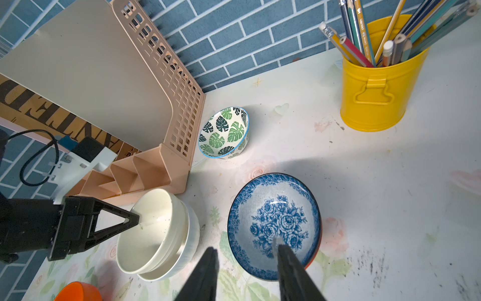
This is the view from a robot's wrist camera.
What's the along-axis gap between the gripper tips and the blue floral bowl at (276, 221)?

~12 cm

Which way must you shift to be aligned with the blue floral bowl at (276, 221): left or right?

Right

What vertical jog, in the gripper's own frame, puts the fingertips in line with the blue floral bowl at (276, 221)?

Down 11 cm

